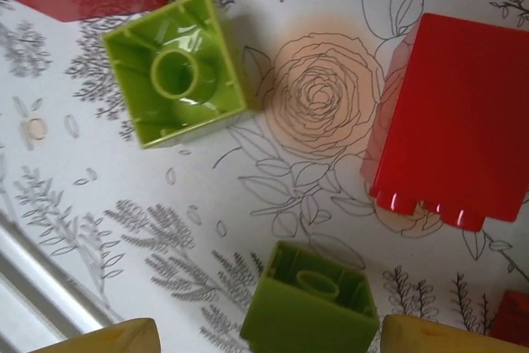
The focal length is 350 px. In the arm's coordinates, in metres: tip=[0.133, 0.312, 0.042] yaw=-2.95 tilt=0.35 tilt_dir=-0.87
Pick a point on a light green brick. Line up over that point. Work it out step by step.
Light green brick: at (310, 312)
Spot straight below the gripper: (270, 332)
Gap right in the picture ≈ 0.011 m
Gap up in the picture ≈ 0.008 m
Picture right, in the arm's axes = (cos(yaw), sin(yaw)) = (cos(-2.95), sin(-2.95)) = (-0.982, -0.190)
Picture up, in the arm's axes = (-sin(yaw), cos(yaw)) = (0.190, -0.982)
Move = gap right * picture right + gap up * picture up = 0.011 * (-0.982, -0.190) + 0.008 * (0.190, -0.982) = (-0.009, -0.010) m
Target = tip + move = (0.133, 0.312) + (-0.009, -0.010) = (0.124, 0.302) m
Distance to move = sqrt((-0.009)^2 + (-0.010)^2) = 0.013 m
Lined up before moving (within 0.02 m)? 0.013 < 0.02, so yes
